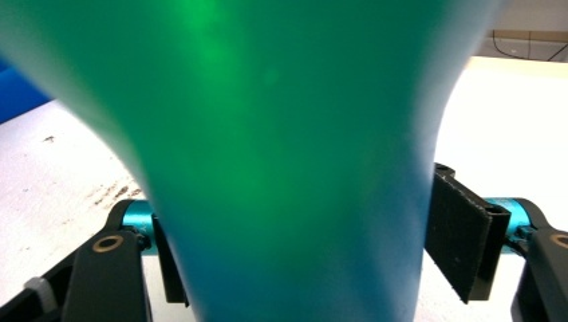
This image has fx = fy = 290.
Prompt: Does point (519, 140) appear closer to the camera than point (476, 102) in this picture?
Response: Yes.

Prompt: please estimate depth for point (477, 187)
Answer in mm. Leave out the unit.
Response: 178

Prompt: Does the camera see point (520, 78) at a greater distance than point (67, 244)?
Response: Yes.

